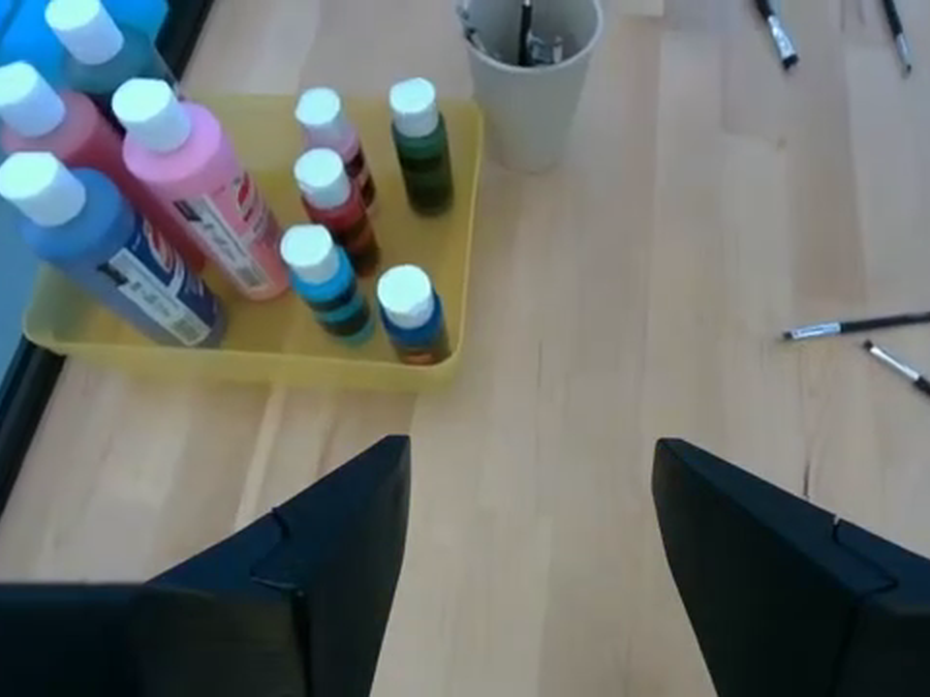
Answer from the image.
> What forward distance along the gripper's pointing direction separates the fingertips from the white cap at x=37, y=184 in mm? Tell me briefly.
Something like 184mm.
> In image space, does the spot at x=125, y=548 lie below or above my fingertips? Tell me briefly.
The spot at x=125, y=548 appears below the fingertips in the photo.
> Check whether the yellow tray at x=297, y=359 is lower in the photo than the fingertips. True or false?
False.
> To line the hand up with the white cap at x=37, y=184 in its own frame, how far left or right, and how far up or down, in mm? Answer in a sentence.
You'd move 201mm left and 32mm up.
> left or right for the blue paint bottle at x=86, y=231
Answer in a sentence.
For the blue paint bottle at x=86, y=231, it's left.
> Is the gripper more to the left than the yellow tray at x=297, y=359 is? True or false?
false
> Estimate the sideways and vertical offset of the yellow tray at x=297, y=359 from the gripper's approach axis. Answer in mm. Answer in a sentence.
The gripper should go 108mm left and 65mm down.
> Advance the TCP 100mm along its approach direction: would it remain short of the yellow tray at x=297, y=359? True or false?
true
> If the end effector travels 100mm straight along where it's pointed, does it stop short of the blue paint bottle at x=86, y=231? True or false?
true
